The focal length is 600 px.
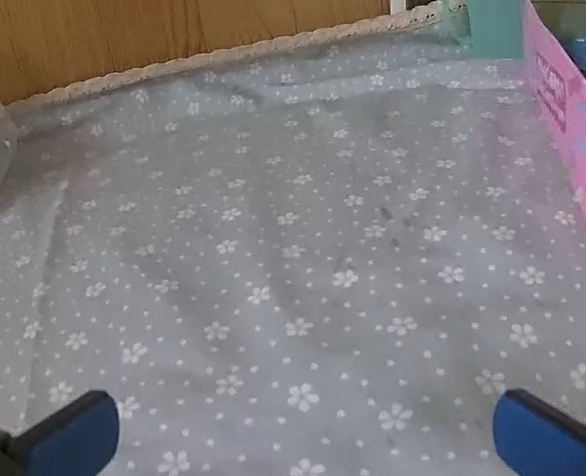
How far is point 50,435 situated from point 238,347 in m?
0.153

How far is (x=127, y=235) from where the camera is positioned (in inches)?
13.49

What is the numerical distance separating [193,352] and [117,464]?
0.202 ft

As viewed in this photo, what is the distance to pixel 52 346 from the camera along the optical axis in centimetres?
26.5

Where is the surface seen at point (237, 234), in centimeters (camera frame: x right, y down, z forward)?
(-3.0, -0.2, 32.1)

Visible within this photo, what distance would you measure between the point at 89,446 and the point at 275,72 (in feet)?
1.512

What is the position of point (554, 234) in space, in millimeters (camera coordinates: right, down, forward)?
(127, -2, 273)

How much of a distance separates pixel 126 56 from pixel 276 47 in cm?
13.4

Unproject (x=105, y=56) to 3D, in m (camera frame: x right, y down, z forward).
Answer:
(-0.166, -0.160, 0.494)

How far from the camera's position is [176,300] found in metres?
0.280

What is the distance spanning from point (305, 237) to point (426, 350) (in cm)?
10.3

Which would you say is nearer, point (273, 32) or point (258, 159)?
point (258, 159)

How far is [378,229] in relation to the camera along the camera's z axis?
0.304 meters

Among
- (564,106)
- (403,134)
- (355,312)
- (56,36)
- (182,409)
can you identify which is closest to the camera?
(182,409)

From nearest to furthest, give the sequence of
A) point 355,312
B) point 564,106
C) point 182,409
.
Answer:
point 182,409, point 355,312, point 564,106

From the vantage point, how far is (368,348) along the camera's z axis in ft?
0.763

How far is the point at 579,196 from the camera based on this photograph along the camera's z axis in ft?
0.943

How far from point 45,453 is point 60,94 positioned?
18.23 inches

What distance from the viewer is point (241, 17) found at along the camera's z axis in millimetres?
507

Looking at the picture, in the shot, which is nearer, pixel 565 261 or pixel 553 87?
pixel 565 261

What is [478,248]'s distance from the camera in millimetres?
274

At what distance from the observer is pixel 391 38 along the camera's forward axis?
1.728 feet

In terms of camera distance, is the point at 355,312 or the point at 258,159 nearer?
the point at 355,312
